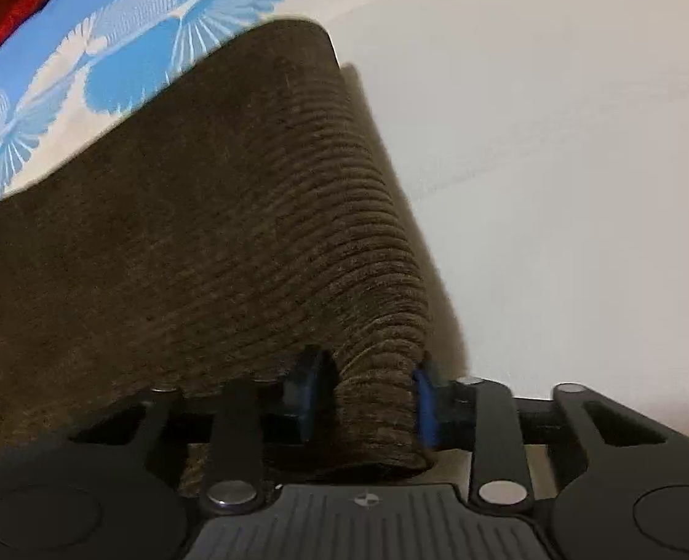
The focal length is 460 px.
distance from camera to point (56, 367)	19cm
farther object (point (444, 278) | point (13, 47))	point (13, 47)
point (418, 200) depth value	24cm
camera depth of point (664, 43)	22cm
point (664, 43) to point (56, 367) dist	40cm
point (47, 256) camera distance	22cm
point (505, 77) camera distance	25cm
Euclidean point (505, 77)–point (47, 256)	29cm
